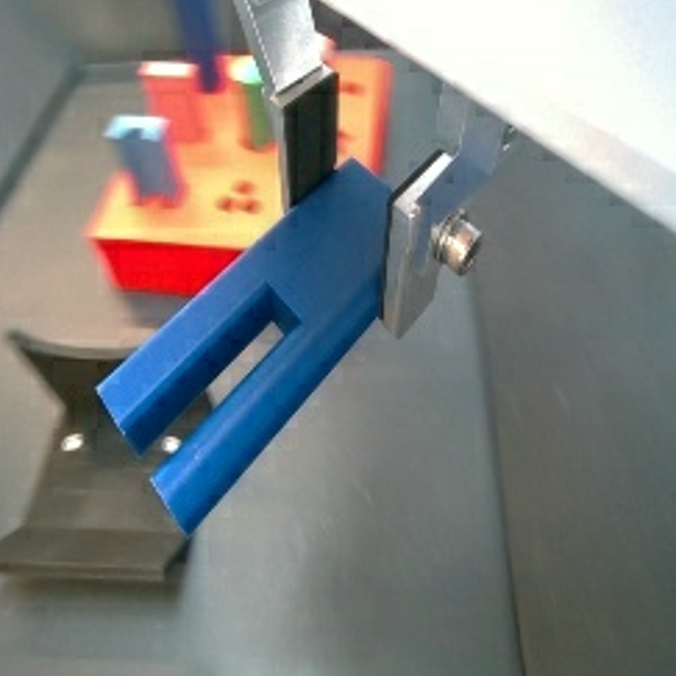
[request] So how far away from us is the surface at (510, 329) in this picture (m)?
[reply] 0.321 m.
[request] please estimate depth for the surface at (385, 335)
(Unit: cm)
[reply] 35.8 cm.
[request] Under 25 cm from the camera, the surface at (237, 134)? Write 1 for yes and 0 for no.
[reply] 0
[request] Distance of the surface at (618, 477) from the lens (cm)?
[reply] 23.0 cm.
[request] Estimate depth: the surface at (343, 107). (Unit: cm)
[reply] 42.8 cm.
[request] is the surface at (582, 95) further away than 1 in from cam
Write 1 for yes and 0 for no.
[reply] 1
